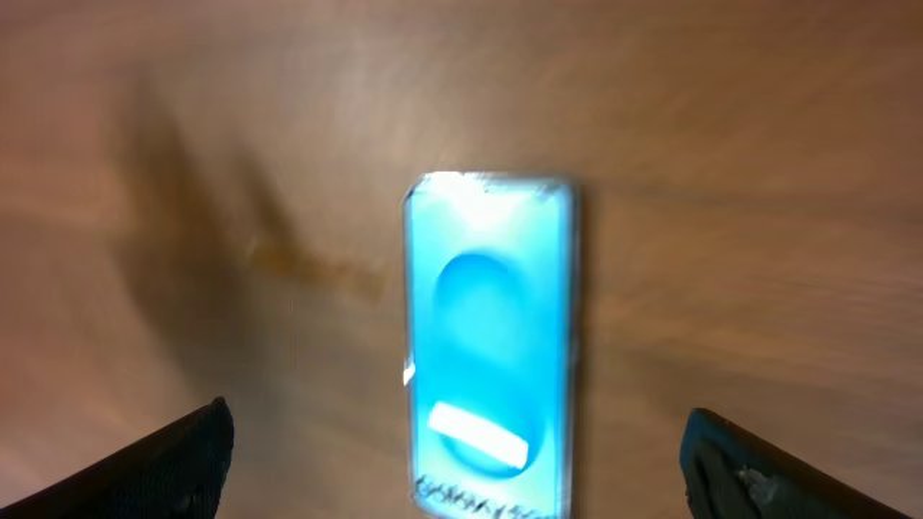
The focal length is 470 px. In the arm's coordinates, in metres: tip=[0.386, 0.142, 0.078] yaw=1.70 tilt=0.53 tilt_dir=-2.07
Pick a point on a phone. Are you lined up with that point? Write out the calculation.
Phone: at (488, 222)
Spot straight below the gripper: (554, 330)
Offset right in the picture ~ -0.025 m
Offset up in the picture ~ 0.038 m
Picture right, in the arm's axes = (cos(yaw), sin(yaw)) = (cos(1.70), sin(1.70)) = (-0.129, 0.992)
Picture up, in the arm's axes = (-sin(yaw), cos(yaw)) = (-0.992, -0.129)
Move = offset right * picture right + offset up * picture up = -0.025 * (-0.129, 0.992) + 0.038 * (-0.992, -0.129) = (-0.034, -0.030) m
Target = tip + move = (0.386, 0.142) + (-0.034, -0.030) = (0.352, 0.112) m
Distance to move = sqrt((-0.034)**2 + (-0.030)**2) = 0.045 m
Lined up (within 0.02 m)? 0.045 >= 0.02, so no
